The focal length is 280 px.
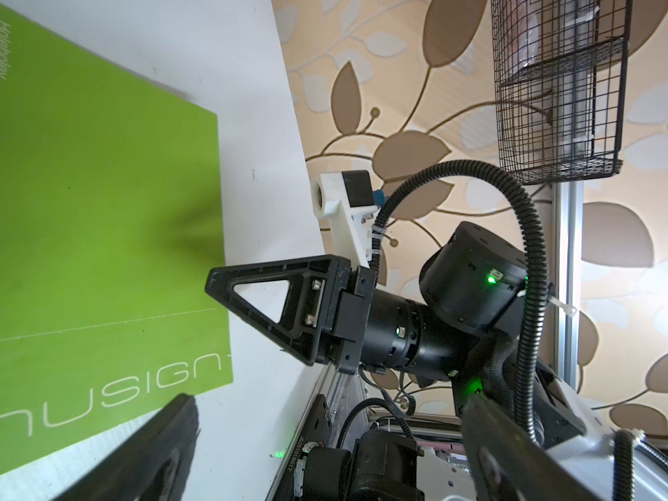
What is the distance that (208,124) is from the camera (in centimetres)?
27.3

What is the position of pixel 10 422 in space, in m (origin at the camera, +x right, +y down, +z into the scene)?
(-0.155, 0.077, 0.132)

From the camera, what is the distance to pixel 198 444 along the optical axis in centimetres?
22.8

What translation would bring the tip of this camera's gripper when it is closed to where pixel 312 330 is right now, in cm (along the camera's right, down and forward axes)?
(-1.4, 0.0, 9.1)

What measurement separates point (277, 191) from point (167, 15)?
197mm

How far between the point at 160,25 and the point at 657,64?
0.606 meters

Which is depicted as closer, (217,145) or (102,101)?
(102,101)

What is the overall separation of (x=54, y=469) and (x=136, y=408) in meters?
0.044

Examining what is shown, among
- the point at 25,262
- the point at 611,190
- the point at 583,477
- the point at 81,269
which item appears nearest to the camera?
the point at 25,262

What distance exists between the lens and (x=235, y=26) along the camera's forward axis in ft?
1.078

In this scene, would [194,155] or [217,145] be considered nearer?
[194,155]

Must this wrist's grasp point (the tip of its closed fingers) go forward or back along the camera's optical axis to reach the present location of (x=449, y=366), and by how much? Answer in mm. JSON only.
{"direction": "forward", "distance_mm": 124}

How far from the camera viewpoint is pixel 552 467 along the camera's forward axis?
64 millimetres

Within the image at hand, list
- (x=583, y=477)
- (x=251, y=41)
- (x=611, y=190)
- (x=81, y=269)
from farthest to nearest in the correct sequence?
(x=611, y=190) > (x=251, y=41) > (x=583, y=477) > (x=81, y=269)

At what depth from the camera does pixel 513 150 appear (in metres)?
0.436

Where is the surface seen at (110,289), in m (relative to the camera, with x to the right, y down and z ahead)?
(-0.144, 0.023, 0.179)

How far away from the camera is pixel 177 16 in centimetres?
25.0

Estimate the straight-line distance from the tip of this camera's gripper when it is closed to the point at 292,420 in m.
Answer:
0.321

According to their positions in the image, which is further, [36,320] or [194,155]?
[194,155]

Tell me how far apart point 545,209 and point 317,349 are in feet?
1.590

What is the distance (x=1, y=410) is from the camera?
0.130 m

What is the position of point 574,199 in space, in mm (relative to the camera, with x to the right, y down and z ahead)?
(370, -73, 432)

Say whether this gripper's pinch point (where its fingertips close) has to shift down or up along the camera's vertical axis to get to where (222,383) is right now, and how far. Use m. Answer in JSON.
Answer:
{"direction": "down", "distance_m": 0.066}

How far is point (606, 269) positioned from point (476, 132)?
0.307 metres

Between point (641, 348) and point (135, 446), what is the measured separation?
73.9 centimetres

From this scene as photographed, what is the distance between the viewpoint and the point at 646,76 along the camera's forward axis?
0.388 meters

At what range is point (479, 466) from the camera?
8.6 cm
